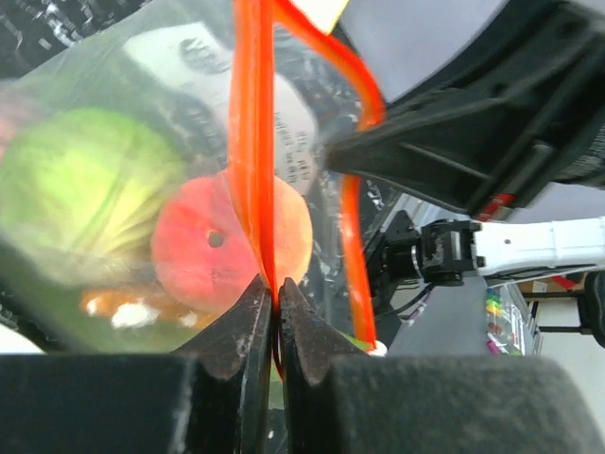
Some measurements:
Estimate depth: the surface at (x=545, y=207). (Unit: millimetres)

Roughly 783 mm from the viewpoint.

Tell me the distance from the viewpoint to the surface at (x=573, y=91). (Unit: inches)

That's 7.1 in.

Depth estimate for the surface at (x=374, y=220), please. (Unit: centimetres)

Somewhere near 65.3 cm.

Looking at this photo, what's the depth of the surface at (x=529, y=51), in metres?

That's 0.182 m.

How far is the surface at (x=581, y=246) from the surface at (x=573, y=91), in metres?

Just about 0.376 m.

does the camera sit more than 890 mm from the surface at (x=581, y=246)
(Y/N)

N.

